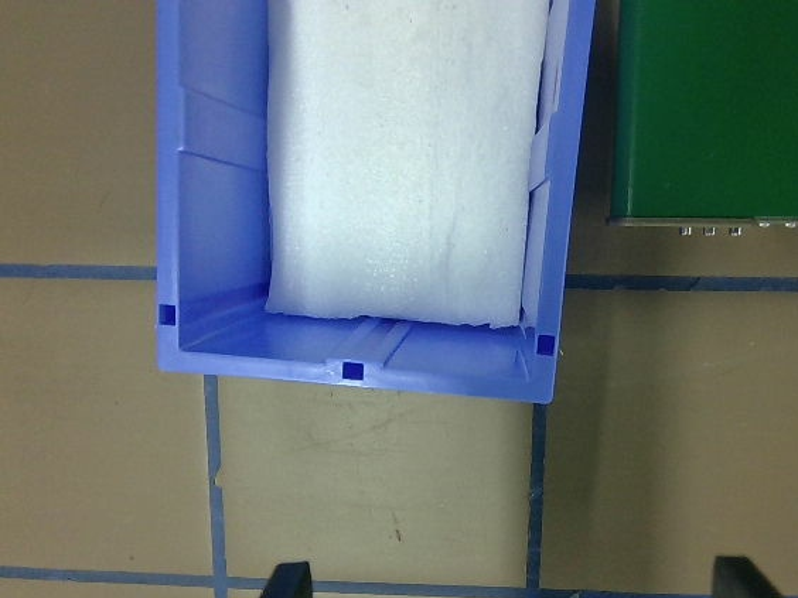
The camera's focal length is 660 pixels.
- Give me the side offset to the blue bin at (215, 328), measured from the fingertips.
(A) 14.7 centimetres to the right
(B) 14.7 centimetres to the left
- B
- distance from camera to the blue bin?
(A) 146.0 centimetres
(B) 72.9 centimetres
(C) 36.4 centimetres
(D) 18.1 centimetres
- C
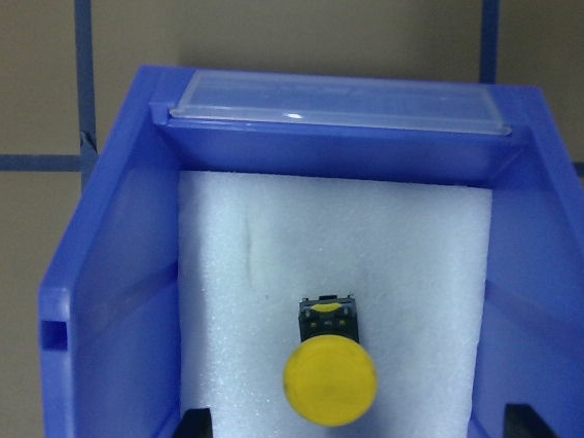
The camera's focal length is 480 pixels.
- Give me the side offset to the blue bin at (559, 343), measured from the fingertips.
(A) 8.4 centimetres to the left
(B) 8.4 centimetres to the right
- B
- distance from camera to the blue bin?
(A) 18.9 centimetres
(B) 35.2 centimetres
- A
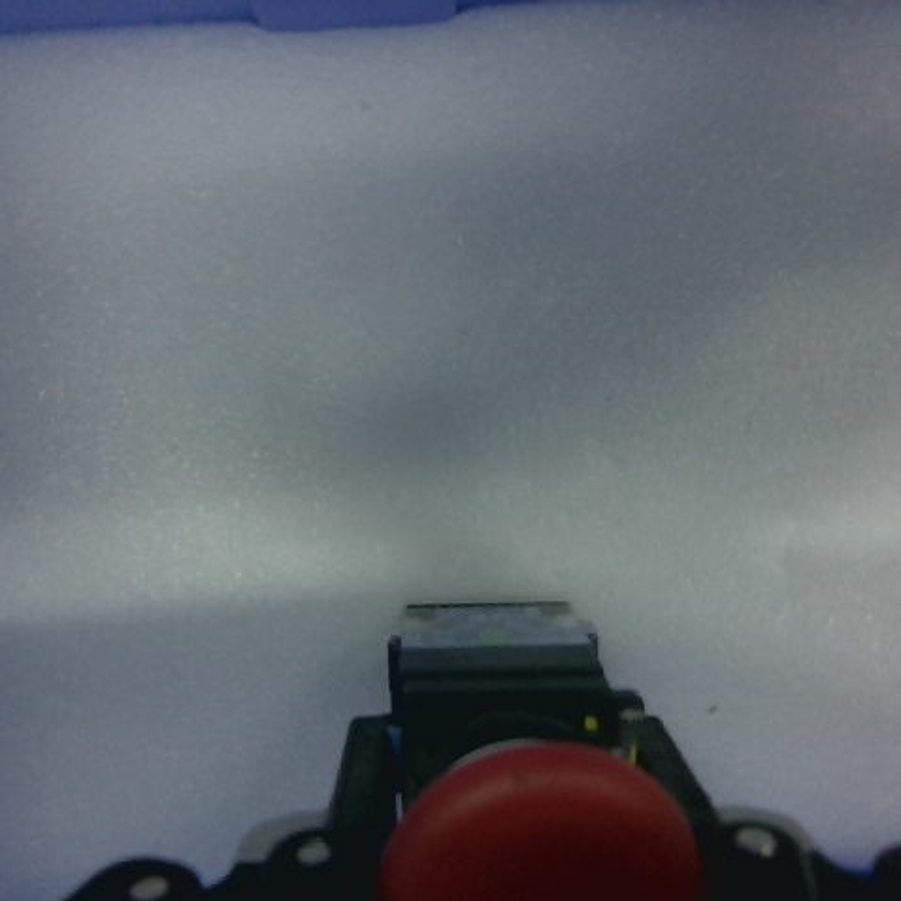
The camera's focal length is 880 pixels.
- Give me the side offset to the red button, measured from the fingertips. Report lengths in centimeters.
- 0.1 centimetres to the right
- distance from camera to the red button?
(A) 5.4 centimetres
(B) 11.2 centimetres
- B
